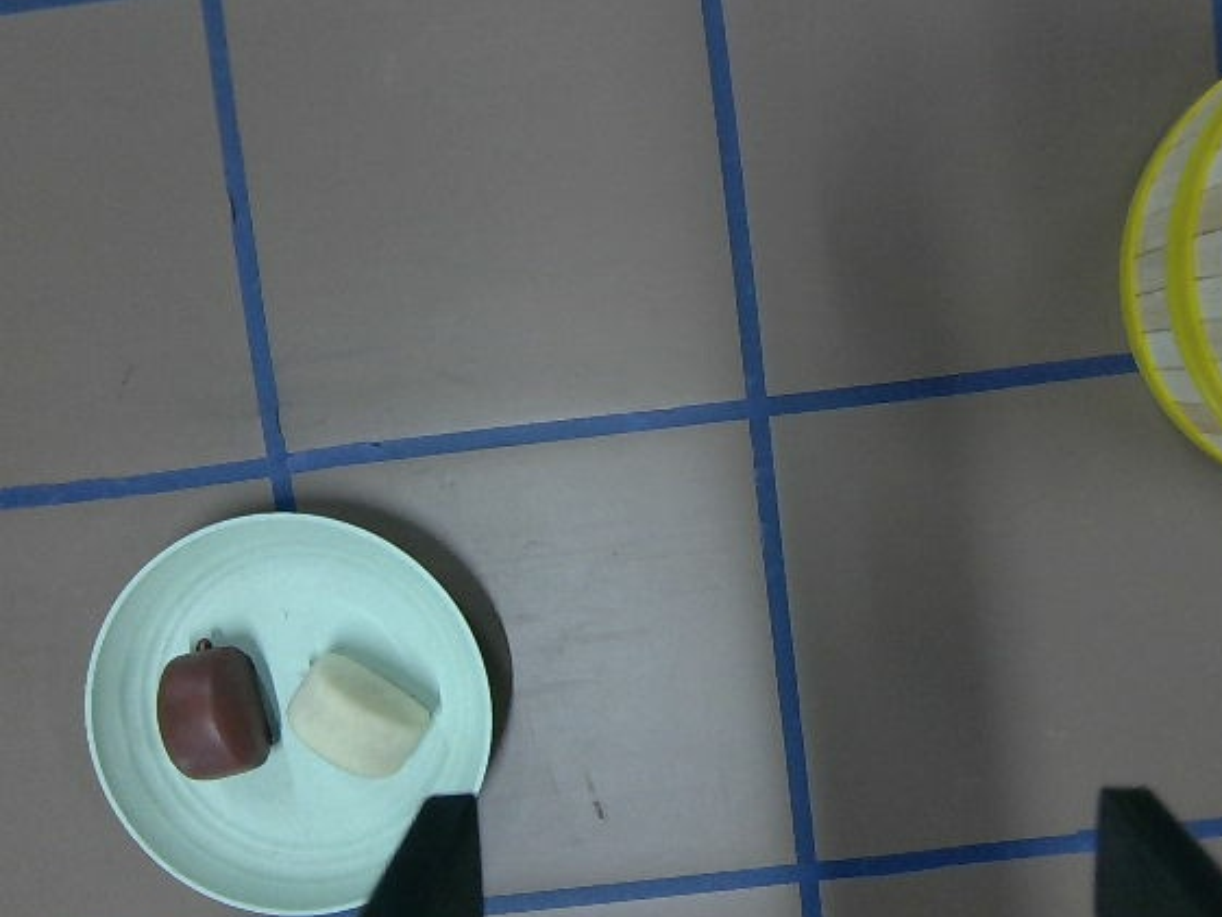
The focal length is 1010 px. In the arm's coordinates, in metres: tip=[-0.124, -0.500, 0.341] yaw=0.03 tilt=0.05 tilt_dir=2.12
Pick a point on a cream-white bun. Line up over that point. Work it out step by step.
Cream-white bun: pixel (364, 715)
Spot straight below the gripper: (745, 526)
Gap right in the picture ~ -0.181 m
Gap up in the picture ~ -0.082 m
Picture right, in the arm's axes = (cos(yaw), sin(yaw)) = (cos(0.03), sin(0.03)) = (1.000, 0.030)
Picture up, in the arm's axes = (-sin(yaw), cos(yaw)) = (-0.030, 1.000)
Move = gap right * picture right + gap up * picture up = -0.181 * (1.000, 0.030) + (-0.082) * (-0.030, 1.000) = (-0.179, -0.087) m
Target = tip + move = (-0.124, -0.500) + (-0.179, -0.087) = (-0.303, -0.587) m
Distance to move = sqrt((-0.179)**2 + (-0.087)**2) = 0.199 m
Lined up already (within 0.02 m)? 0.199 >= 0.02, so no
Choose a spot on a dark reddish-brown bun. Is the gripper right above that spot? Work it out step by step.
Dark reddish-brown bun: pixel (214, 715)
Spot straight below the gripper: (745, 526)
Gap right in the picture ~ -0.253 m
Gap up in the picture ~ -0.081 m
Picture right, in the arm's axes = (cos(yaw), sin(yaw)) = (cos(0.03), sin(0.03)) = (1.000, 0.030)
Picture up, in the arm's axes = (-sin(yaw), cos(yaw)) = (-0.030, 1.000)
Move = gap right * picture right + gap up * picture up = -0.253 * (1.000, 0.030) + (-0.081) * (-0.030, 1.000) = (-0.251, -0.089) m
Target = tip + move = (-0.124, -0.500) + (-0.251, -0.089) = (-0.375, -0.589) m
Distance to move = sqrt((-0.251)**2 + (-0.089)**2) = 0.266 m
Lined up (within 0.02 m)? 0.266 >= 0.02, so no
